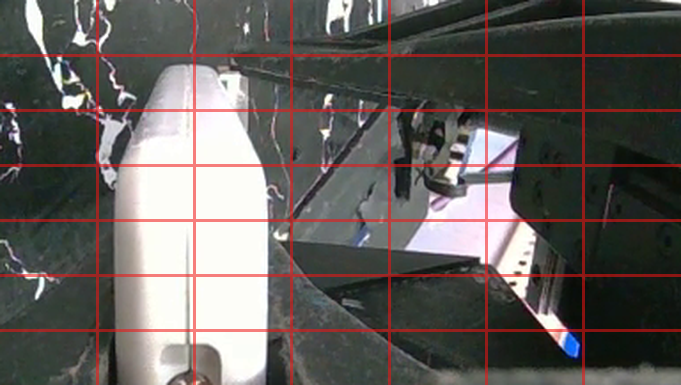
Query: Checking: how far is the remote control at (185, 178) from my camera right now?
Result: About 83 mm.
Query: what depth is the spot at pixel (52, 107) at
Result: Roughly 189 mm from the viewpoint.
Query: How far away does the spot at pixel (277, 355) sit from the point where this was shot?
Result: It's roughly 89 mm from the lens.
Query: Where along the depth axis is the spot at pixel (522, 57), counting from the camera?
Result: Depth: 150 mm.
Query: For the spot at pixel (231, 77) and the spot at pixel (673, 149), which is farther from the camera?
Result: The spot at pixel (231, 77) sits farther back.
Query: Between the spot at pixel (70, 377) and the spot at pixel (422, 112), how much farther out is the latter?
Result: 381 mm, approximately.
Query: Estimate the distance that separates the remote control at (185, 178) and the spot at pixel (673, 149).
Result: About 80 mm, straight-line.
